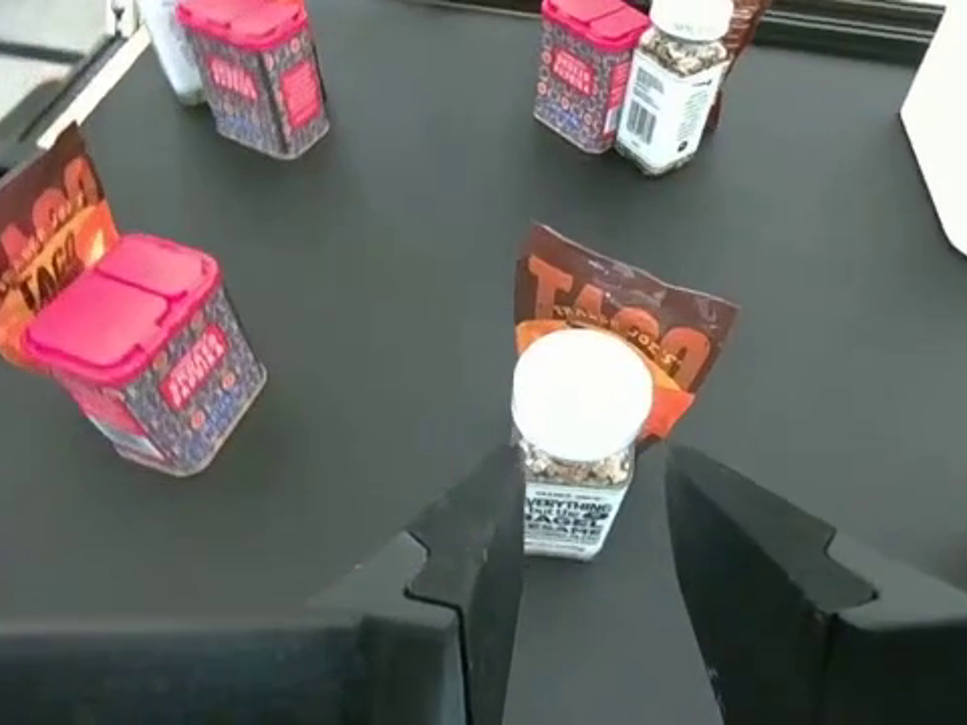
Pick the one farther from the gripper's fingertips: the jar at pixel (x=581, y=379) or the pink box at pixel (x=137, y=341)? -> the pink box
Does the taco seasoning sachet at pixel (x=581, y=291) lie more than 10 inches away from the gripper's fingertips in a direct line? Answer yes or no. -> no
